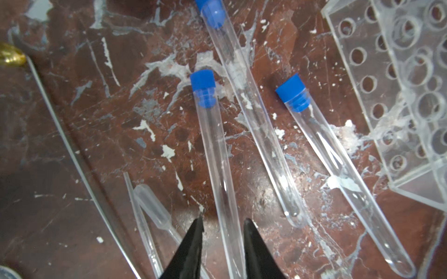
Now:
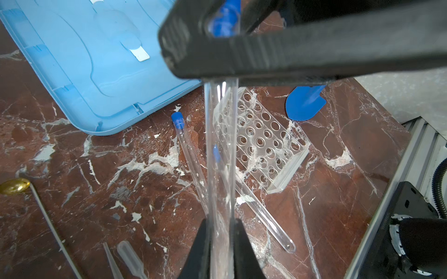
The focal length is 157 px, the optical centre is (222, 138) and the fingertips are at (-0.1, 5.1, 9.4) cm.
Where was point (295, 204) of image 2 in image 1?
[431, 223]
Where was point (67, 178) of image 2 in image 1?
[75, 62]
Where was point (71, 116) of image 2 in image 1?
out of view
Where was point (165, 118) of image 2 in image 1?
out of view
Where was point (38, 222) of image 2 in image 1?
[47, 117]
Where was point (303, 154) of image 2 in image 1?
out of view
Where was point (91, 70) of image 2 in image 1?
out of view
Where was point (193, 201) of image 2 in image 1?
[255, 157]
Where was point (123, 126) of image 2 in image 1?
out of view
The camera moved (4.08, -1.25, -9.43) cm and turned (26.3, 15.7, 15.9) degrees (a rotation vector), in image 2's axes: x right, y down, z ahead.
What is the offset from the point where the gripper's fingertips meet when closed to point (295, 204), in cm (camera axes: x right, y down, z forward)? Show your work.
In image 1: (431, 223)
Lens distortion: small
Without the rotation = (431, 223) rotated by (-26.3, -15.7, -15.9) degrees = (399, 236)
Disparity in x = 399 - 295 = 104 px
Pixels from centre = 399 - 222 = 177 px
Depth = (focal length × move right - pixels from centre × move ahead) / disparity = (157 × 4.08 - 177 × (-9.43)) / 104 = (640.56 - (-1669.11)) / 104 = 2309.67 / 104 = 22.2 cm
Right of the camera ≈ 10.3 cm
Down from the camera ≈ 8.8 cm
From the fingertips = (right, down, depth) - fingertips = (10.3, 8.8, 22.2) - (-0.1, 5.1, 9.4) = (10.4, 3.7, 12.8) cm
Between the fingers? no
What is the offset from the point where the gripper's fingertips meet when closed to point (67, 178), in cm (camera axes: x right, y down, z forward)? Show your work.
In image 1: (75, 62)
Lens distortion: small
Without the rotation = (75, 62) rotated by (-26.3, -15.7, -15.9) degrees = (-32, 188)
Disparity in x = -32 - 67 = -99 px
Pixels from centre = -32 - 222 = -254 px
Depth = (focal length × move right - pixels from centre × move ahead) / disparity = (157 × 4.08 - (-254) × (-9.43)) / (-99) = (640.56 - 2395.22) / (-99) = -1754.66 / (-99) = 17.7 cm
Right of the camera ≈ -17.5 cm
Down from the camera ≈ 4.2 cm
From the fingertips = (right, down, depth) - fingertips = (-17.5, 4.2, 17.7) - (-0.1, 5.1, 9.4) = (-17.4, -0.9, 8.3) cm
Between the fingers? no
